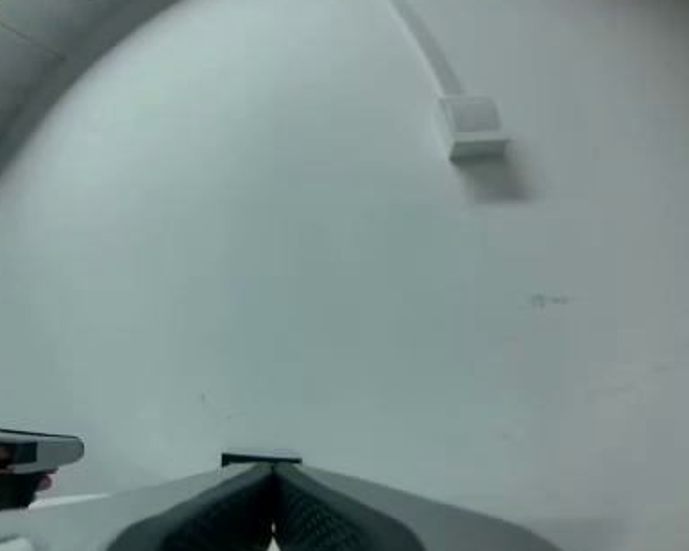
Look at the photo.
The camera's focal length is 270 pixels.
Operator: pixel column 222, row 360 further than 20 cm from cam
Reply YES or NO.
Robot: YES
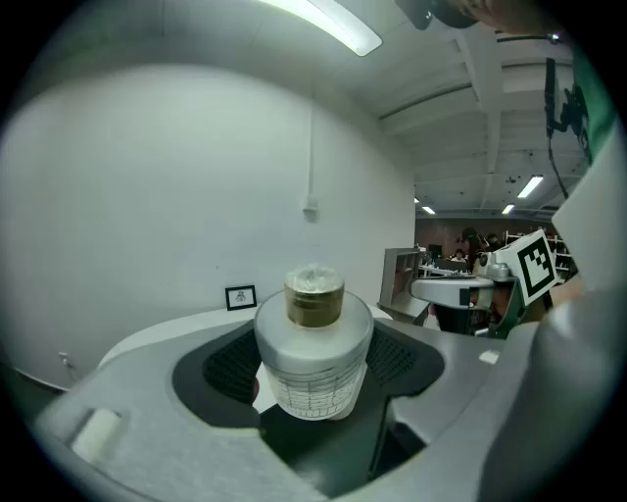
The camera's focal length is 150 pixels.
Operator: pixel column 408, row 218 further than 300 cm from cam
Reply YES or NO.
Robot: NO
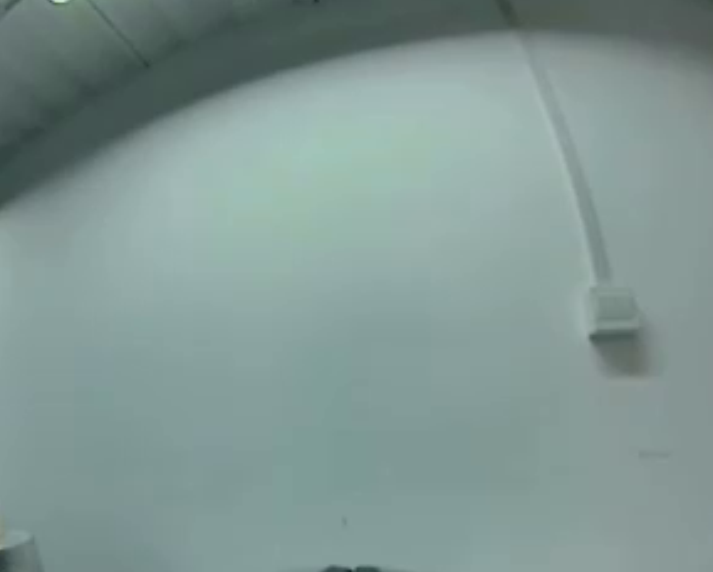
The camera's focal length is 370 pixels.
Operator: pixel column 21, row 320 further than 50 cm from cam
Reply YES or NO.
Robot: YES
